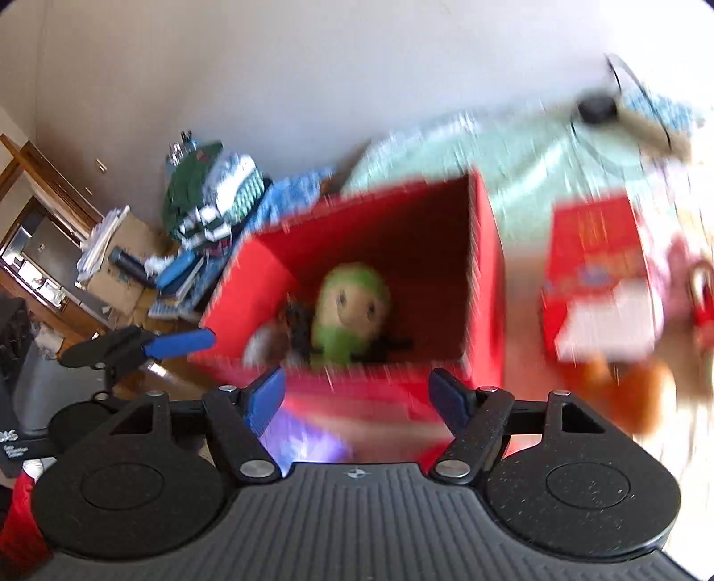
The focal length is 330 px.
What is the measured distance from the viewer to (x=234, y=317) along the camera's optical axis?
37.5 cm

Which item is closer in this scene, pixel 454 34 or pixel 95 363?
pixel 95 363

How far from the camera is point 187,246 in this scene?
77.9 cm

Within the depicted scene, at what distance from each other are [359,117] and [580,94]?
44.0 cm

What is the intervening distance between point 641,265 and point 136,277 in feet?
3.80

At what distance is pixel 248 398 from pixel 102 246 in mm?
1254

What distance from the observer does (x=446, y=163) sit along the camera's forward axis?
0.48 m

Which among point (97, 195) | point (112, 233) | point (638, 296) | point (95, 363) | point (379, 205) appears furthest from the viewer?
point (97, 195)

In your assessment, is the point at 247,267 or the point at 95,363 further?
the point at 247,267

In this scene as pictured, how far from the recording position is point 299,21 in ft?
1.54

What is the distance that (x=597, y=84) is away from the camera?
356 mm

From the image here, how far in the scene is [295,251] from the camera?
406 millimetres

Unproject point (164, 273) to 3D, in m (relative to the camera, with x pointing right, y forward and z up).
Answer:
(-0.523, 0.788, 0.044)

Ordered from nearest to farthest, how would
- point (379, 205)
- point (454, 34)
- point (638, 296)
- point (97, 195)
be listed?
point (638, 296) < point (379, 205) < point (454, 34) < point (97, 195)

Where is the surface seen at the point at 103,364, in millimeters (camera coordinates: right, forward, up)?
(-176, 175, -51)

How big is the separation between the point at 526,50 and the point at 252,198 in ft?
2.21

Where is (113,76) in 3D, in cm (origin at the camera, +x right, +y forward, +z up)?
(-80.3, 69.0, 69.8)

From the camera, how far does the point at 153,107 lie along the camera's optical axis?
30.58 inches

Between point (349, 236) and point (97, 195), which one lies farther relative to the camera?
point (97, 195)

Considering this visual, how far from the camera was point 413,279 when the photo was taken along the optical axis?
1.232 feet

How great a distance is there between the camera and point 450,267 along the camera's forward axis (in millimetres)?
347

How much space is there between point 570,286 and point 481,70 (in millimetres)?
461

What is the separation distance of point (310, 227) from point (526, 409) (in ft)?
1.03
